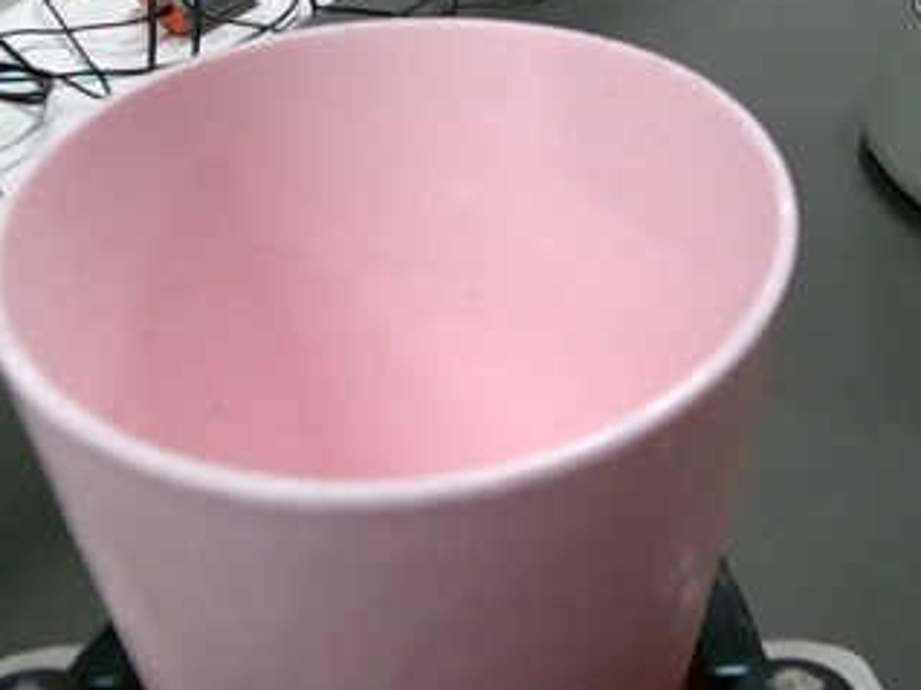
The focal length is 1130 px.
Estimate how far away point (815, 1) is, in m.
1.078
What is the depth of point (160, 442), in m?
0.122
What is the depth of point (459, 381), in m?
0.150
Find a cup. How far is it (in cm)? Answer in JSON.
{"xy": [395, 392], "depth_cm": 15.0}
